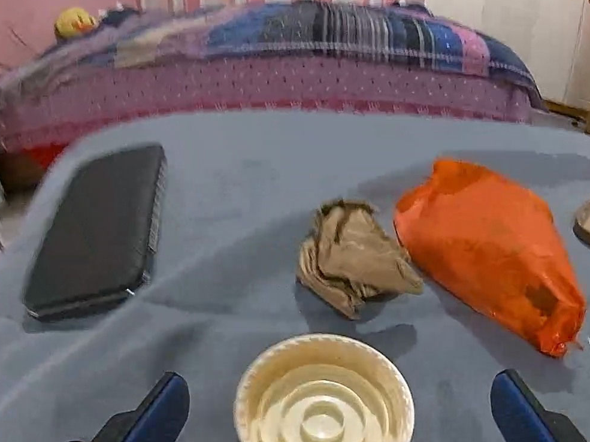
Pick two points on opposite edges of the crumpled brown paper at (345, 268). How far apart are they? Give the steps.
Actual size ≈ 4.2 cm
Opposite edges: (314, 294), (388, 235)
Size in the image = √((388 − 314)² + (294 − 235)²) = 95 px
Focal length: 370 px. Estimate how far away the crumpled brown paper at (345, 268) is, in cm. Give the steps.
Depth = focal length × actual size ÷ size in the image = 370 × 4.2 ÷ 95 = 16.4 cm
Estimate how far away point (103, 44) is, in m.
0.993
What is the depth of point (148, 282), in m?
0.163
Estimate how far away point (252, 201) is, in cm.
22.0
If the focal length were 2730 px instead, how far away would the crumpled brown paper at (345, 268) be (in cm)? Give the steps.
Depth = focal length × actual size ÷ size in the image = 2730 × 4.2 ÷ 95 = 120.7 cm
